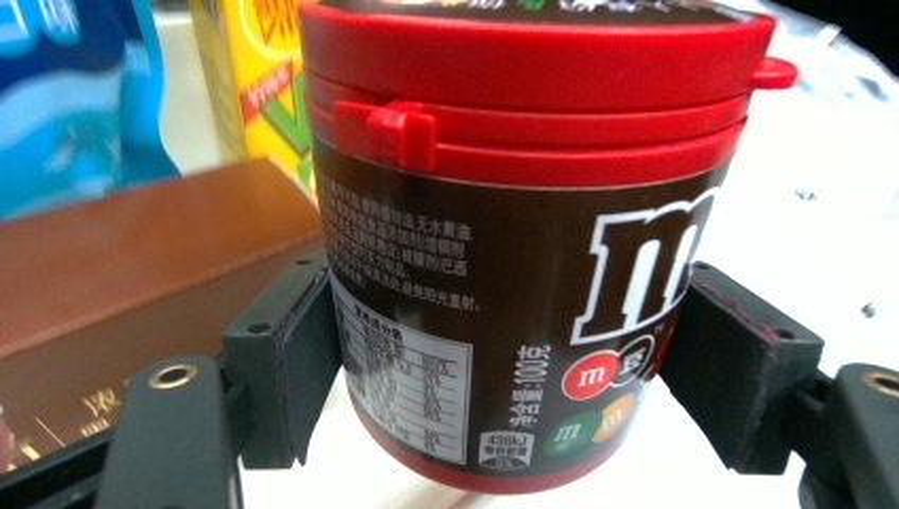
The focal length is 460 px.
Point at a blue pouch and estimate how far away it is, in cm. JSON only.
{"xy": [83, 151], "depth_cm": 13.7}
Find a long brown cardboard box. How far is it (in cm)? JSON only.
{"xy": [136, 268], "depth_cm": 11.8}
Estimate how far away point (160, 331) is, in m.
0.12
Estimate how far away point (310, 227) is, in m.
0.14
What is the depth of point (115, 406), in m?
0.12
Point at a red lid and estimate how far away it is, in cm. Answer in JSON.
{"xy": [533, 56], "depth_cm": 4.2}
